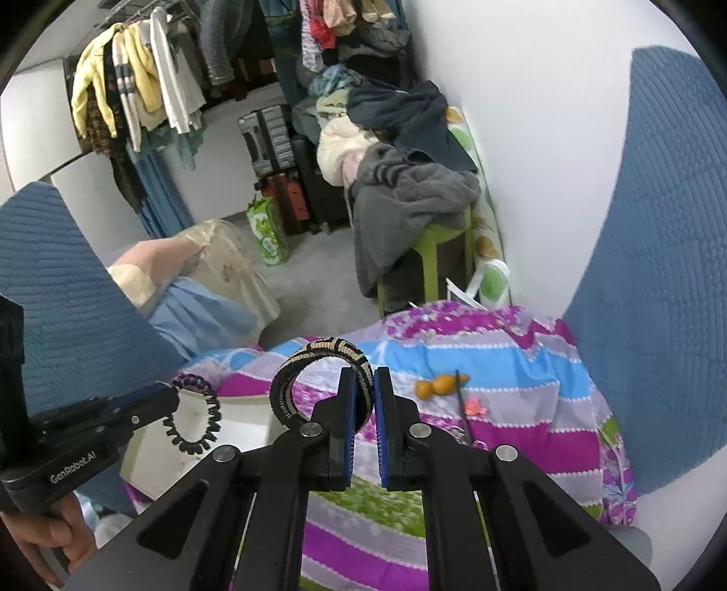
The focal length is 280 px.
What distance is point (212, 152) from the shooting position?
5.792 ft

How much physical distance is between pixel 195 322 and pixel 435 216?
0.622m

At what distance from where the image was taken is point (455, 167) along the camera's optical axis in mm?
750

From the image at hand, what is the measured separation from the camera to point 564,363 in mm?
333

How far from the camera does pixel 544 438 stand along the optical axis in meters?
0.262

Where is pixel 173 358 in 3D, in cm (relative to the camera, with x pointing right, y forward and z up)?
(-36.9, 45.2, -10.8)

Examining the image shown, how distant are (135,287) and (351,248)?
1.186 m

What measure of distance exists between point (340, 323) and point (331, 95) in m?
1.120

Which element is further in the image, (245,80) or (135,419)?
(245,80)

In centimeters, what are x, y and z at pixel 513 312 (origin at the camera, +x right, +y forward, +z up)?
(28.9, 47.5, -1.8)

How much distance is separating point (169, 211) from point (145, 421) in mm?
2523

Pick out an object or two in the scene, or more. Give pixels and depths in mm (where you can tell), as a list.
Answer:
- thin dark pin [461,403]: 344 mm
- green stool [430,272]: 755 mm
- black-and-cream woven bangle [314,359]
- blue quilted headboard [659,273]
- white wall [545,159]: 430 mm
- hanging clothes rack [136,82]

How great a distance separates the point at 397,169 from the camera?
0.669m

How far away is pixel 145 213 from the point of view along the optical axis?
1.811 metres

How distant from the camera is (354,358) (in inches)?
4.67

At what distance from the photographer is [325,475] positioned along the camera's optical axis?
0.219 ft

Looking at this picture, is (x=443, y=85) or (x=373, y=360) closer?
(x=373, y=360)

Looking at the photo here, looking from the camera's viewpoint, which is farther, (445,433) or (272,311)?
(272,311)
